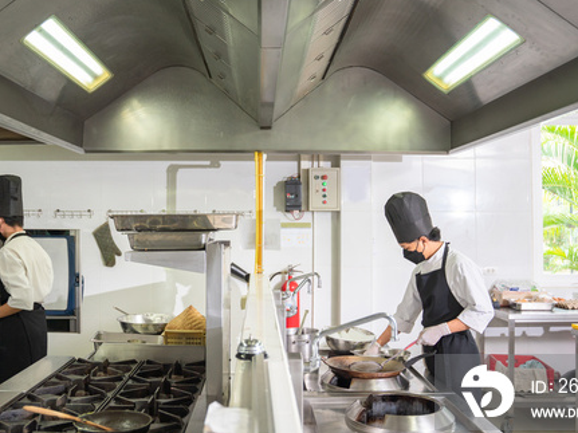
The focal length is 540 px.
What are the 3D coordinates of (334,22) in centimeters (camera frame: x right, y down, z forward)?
(19, -83, 228)

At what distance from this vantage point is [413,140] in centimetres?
387

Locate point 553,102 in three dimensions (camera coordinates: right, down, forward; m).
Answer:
(1.17, -0.51, 2.54)

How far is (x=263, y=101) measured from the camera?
9.29ft

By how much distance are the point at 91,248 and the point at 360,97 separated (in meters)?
2.43

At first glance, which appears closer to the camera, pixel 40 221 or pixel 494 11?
pixel 494 11

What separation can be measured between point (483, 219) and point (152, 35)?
124 inches

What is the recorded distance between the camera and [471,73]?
9.51ft

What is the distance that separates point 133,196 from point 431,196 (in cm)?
246

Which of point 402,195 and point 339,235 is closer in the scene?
point 402,195

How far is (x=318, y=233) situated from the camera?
4.48 meters

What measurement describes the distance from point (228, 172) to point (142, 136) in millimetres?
912

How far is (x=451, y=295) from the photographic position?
10.2ft

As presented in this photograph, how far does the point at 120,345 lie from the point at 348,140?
2.10 meters

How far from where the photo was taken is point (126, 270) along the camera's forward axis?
4.29 m

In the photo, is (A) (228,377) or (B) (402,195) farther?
(B) (402,195)

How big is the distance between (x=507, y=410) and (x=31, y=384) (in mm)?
3588

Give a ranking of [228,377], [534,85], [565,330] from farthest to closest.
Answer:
[565,330] > [534,85] > [228,377]

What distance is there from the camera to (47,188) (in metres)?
4.24

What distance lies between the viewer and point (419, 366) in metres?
3.64

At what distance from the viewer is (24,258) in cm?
295

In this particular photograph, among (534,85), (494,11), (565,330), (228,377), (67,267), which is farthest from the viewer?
(565,330)

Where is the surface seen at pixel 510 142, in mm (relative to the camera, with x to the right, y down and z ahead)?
(1840, -628, 4762)
